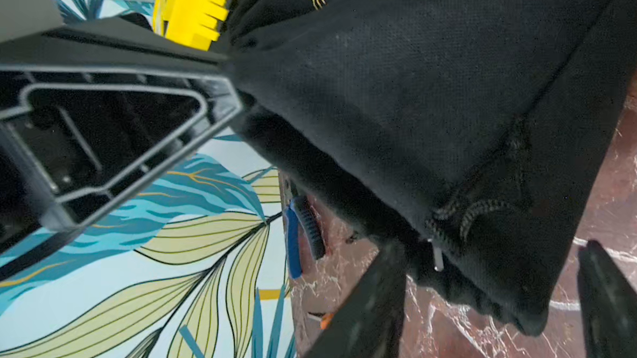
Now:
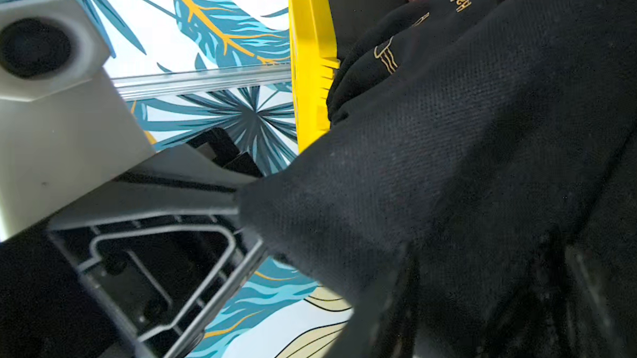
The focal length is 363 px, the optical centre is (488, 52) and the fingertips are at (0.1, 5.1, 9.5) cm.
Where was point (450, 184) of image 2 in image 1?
[431, 77]
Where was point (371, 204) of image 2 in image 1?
[364, 82]
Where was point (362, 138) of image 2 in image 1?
[365, 28]
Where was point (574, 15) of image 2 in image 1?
out of view
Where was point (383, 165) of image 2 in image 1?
[380, 52]
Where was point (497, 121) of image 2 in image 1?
[474, 36]
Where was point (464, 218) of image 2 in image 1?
[438, 105]
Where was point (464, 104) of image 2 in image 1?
[453, 16]
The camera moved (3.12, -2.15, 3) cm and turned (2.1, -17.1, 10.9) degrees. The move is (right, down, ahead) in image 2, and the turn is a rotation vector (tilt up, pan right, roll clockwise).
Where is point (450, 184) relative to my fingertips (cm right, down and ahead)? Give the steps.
In image 1: (431, 77)
Lens distortion: small
Without the rotation = (431, 77) rotated by (-2.1, 17.1, -10.9) degrees = (547, 90)
Parallax in x = 547 - 450 = 97 px
Pixels from centre = 547 - 488 = 59 px
Depth = (focal length × move right - pixels from centre × move ahead) / parallax = (363 × 3.12 - 59 × 3) / 97 = (1132.56 - 177) / 97 = 955.56 / 97 = 9.9 cm
Right of the camera ≈ -1.0 cm
Down from the camera ≈ 3.3 cm
From the fingertips = (right, down, depth) - fingertips = (-1.0, 3.3, 9.9) - (0.1, 5.1, 9.5) = (-1.1, -1.8, 0.4) cm
Is that point where the fingertips would close? maybe
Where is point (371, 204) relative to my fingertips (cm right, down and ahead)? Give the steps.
In image 1: (364, 82)
Lens distortion: small
Without the rotation = (364, 82) rotated by (-2.1, 17.1, -10.9) degrees = (485, 105)
Parallax in x = 485 - 371 = 114 px
Pixels from centre = 485 - 488 = -3 px
Depth = (focal length × move right - pixels from centre × move ahead) / parallax = (363 × 3.12 - (-3) × 3) / 114 = (1132.56 - (-9)) / 114 = 1141.56 / 114 = 10.0 cm
Right of the camera ≈ -3.2 cm
Down from the camera ≈ 3.9 cm
From the fingertips = (right, down, depth) - fingertips = (-3.2, 3.9, 10.0) - (0.1, 5.1, 9.5) = (-3.3, -1.2, 0.5) cm
Is that point where the fingertips would close? maybe
